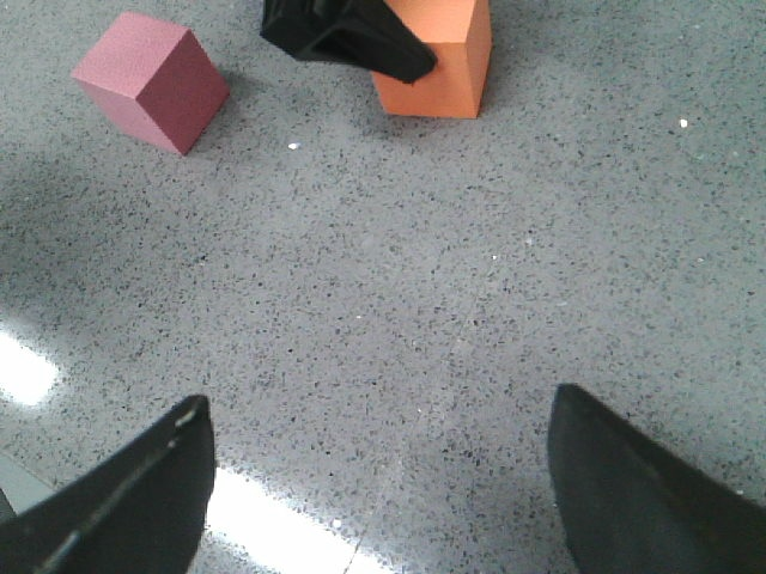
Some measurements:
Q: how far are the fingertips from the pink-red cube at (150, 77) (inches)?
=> Close to 12.6 in.
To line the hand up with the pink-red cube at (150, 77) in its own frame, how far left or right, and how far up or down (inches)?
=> It's 5.7 in left and 2.2 in up.
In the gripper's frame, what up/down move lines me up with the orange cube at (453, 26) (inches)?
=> Go 3.3 in up.
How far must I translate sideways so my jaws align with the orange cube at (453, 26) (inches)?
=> Probably 1.4 in right.
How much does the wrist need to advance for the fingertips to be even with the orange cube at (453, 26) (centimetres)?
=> Something like 24.9 cm.
